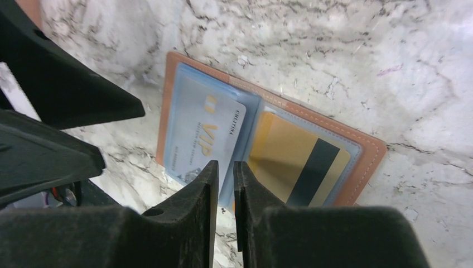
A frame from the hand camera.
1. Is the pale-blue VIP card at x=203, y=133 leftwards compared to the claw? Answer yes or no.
yes
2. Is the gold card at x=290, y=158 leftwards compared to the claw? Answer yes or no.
no
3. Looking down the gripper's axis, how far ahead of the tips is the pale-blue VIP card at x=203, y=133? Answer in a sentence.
Along where the gripper points, the separation between its tips and the pale-blue VIP card at x=203, y=133 is 3.2 centimeters.
